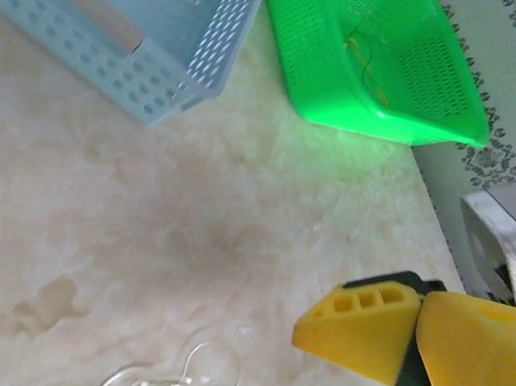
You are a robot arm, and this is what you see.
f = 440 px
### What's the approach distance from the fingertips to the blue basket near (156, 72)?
About 22.1 cm

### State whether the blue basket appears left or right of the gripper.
Left

